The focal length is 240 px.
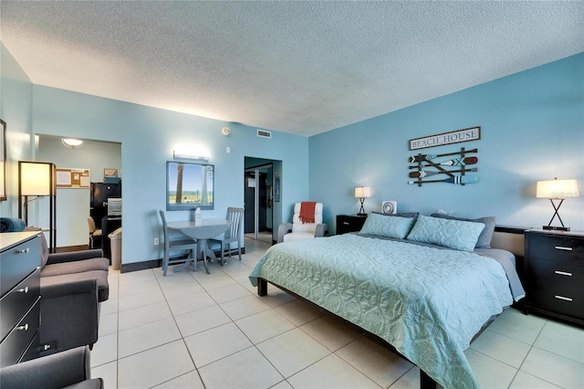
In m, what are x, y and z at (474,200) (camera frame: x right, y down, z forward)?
(2.33, 0.08, 3.06)

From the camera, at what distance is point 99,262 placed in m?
2.44

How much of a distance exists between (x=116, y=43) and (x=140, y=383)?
2.68 metres

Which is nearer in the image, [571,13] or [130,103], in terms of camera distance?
[571,13]

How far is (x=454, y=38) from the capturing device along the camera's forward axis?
2.12m

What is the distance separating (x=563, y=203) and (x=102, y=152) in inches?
290

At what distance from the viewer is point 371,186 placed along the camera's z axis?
4.26 metres

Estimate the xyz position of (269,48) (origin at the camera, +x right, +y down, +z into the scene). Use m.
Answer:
(-0.21, -1.37, 2.25)

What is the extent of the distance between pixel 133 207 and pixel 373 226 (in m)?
3.53

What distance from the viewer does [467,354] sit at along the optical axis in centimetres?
175

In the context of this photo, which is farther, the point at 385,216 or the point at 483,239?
the point at 385,216

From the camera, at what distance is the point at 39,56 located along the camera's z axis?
2.37 metres

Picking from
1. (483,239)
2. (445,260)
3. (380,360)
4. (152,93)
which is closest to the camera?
(380,360)

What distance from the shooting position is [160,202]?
150 inches

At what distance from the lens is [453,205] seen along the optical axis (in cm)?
326

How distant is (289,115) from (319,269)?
113 inches

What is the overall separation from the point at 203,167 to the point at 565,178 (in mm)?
4689

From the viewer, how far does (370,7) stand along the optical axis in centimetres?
177

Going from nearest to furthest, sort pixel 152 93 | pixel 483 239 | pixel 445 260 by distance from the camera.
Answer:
pixel 445 260 < pixel 483 239 < pixel 152 93

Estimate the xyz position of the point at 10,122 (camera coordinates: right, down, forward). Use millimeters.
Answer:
(-2733, -695, 2330)

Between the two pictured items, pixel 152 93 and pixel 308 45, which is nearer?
pixel 308 45

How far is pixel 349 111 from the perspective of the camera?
396cm

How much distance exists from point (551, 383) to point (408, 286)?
1039mm
